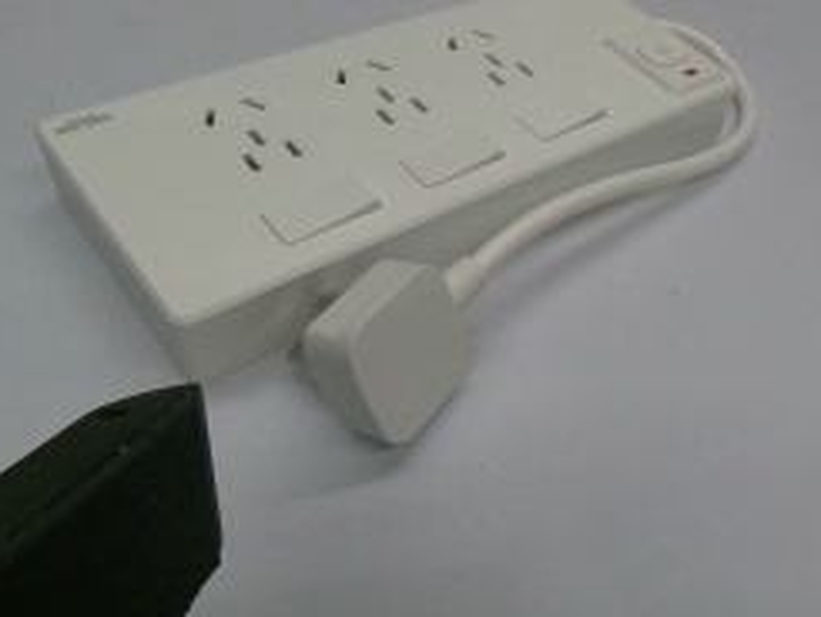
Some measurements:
Quick check: is the white plug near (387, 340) narrow enough for fingers that open to 2 cm? Reply YES or NO. Answer: NO.
the spot where the white power strip near (360, 152) is: what camera-relative move (left/right, up/down, forward/back) gets the white plug near (387, 340) there? (Unit: centimeters) Answer: 1.6 left; 5.8 up; 4.4 forward
In the image, going from the white plug to the switch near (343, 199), is the direction up or down? Answer: up
